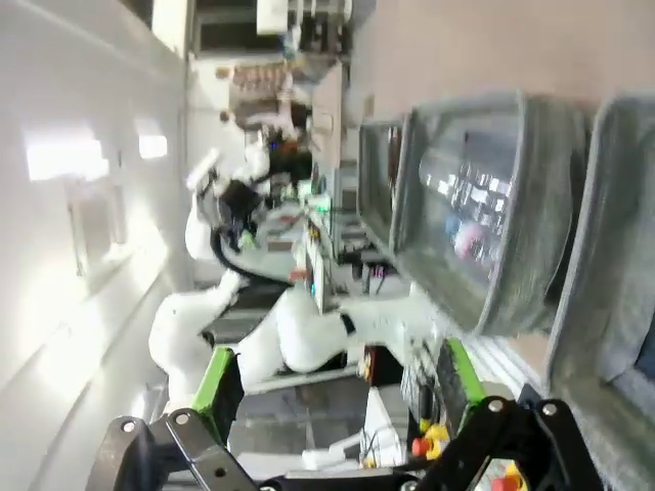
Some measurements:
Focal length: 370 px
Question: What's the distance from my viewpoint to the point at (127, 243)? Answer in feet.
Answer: approximately 10.6 ft

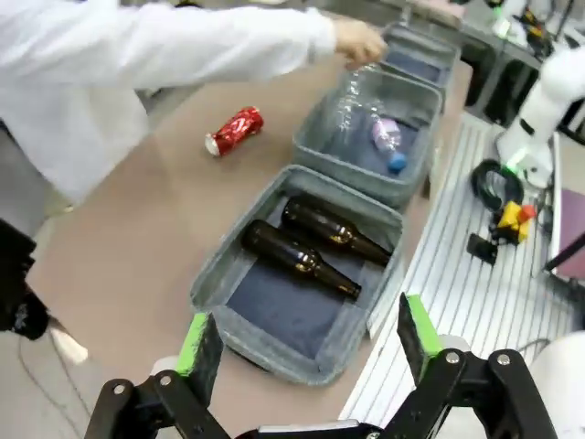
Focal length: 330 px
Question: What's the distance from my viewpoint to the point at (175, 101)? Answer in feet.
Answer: approximately 6.4 ft

